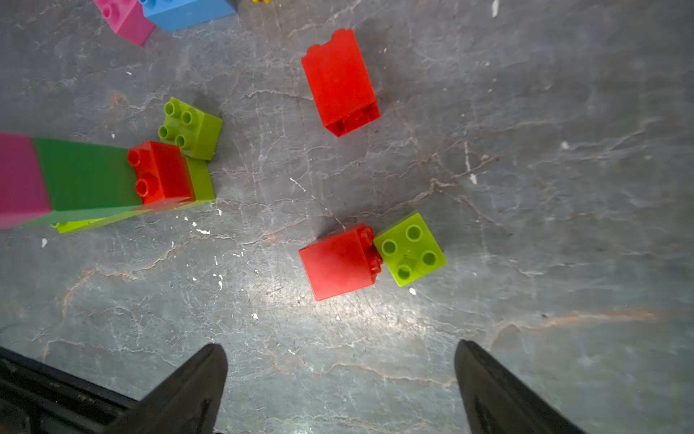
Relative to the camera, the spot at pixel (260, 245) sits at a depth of 7.5 inches.
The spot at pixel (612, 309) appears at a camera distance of 5.4 inches.
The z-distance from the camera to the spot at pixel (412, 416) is 6.8 inches.
